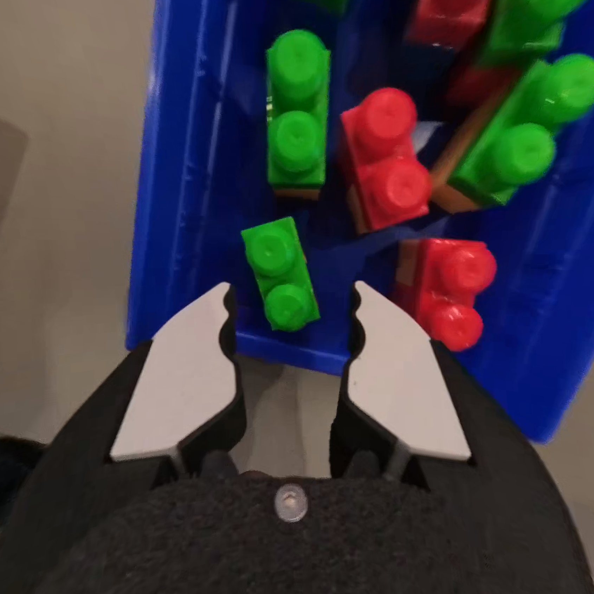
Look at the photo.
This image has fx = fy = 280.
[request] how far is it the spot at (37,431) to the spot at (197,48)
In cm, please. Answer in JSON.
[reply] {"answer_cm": 33.8}
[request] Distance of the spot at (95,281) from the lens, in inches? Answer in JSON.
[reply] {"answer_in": 9.1}
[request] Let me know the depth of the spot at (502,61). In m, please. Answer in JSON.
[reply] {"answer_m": 0.155}
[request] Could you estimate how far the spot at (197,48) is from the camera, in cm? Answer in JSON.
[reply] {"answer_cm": 13.1}
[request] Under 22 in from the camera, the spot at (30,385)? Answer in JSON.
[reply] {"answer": true}
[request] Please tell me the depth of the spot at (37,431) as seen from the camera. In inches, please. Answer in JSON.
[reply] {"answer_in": 10.3}
